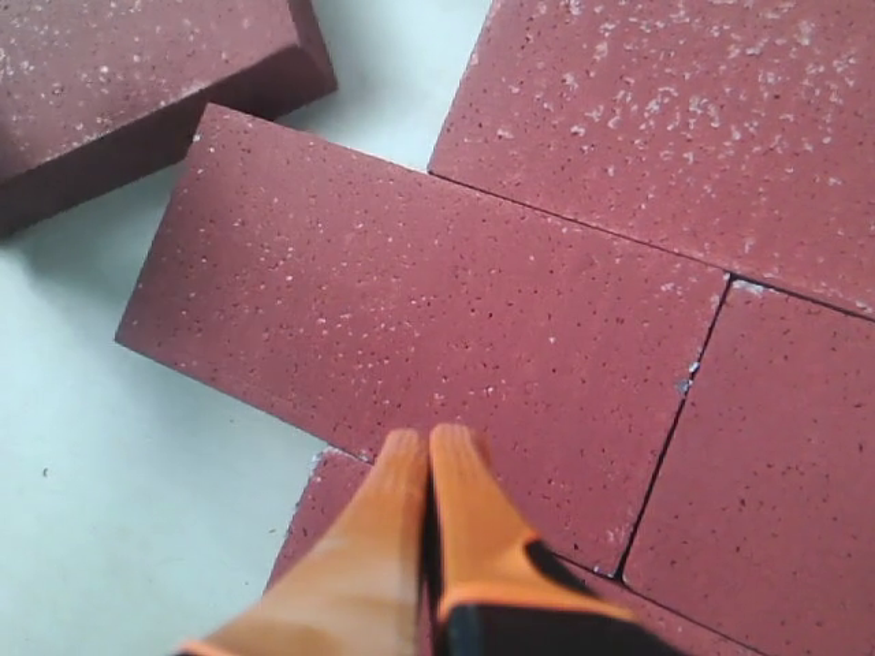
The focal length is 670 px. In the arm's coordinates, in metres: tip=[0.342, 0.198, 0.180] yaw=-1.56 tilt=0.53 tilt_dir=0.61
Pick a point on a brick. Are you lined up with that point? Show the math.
Brick: pixel (755, 543)
Where the gripper would land: (546, 411)
Error right in the image ≈ 0.072 m
Error up in the image ≈ -0.042 m
Image right, in the arm's axes = (cos(yaw), sin(yaw)) = (cos(-1.56), sin(-1.56)) = (0.011, -1.000)
Image up, in the arm's axes = (-sin(yaw), cos(yaw)) = (1.000, 0.011)
Move = error right * image right + error up * image up = 0.072 * (0.011, -1.000) + (-0.042) * (1.000, 0.011) = (-0.041, -0.072) m
New position = tip + move = (0.342, 0.198) + (-0.041, -0.072) = (0.301, 0.126) m
Length of the move = sqrt((-0.041)^2 + (-0.072)^2) = 0.083 m
Lined up (within 0.02 m)? 0.083 >= 0.02, so no
